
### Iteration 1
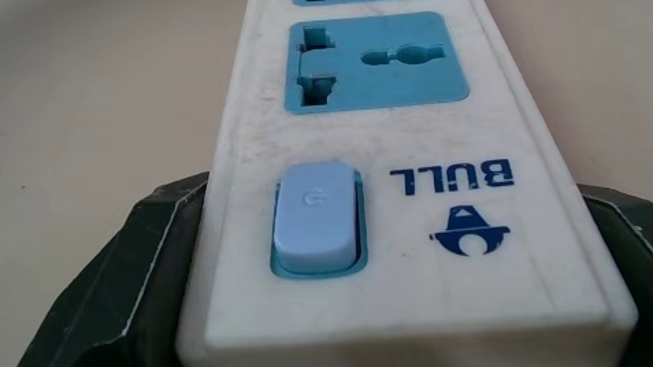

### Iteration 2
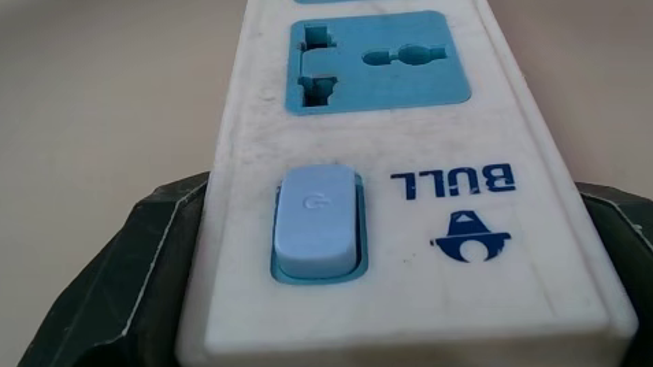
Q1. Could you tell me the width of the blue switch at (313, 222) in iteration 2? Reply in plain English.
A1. 12 mm wide.

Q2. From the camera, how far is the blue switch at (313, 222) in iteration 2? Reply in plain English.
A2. 69 mm from the camera.

